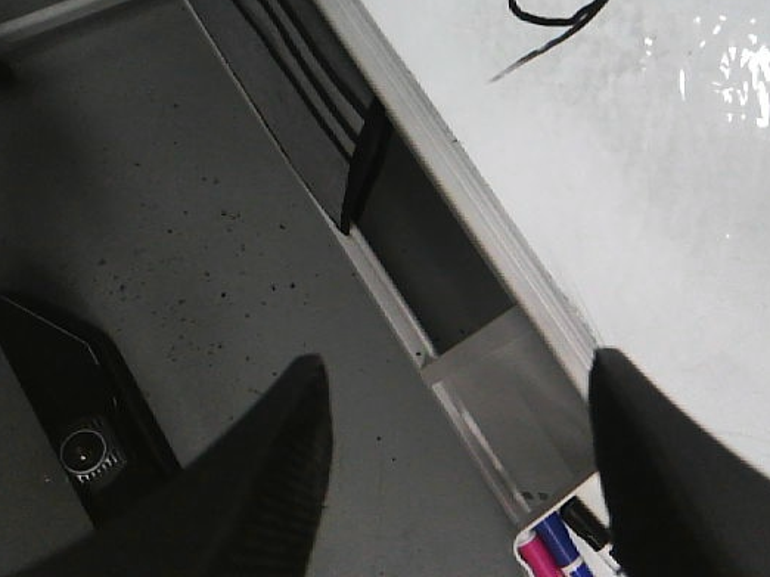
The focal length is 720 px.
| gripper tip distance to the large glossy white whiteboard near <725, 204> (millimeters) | 194 |
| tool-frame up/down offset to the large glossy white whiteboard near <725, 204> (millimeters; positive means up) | -26 |
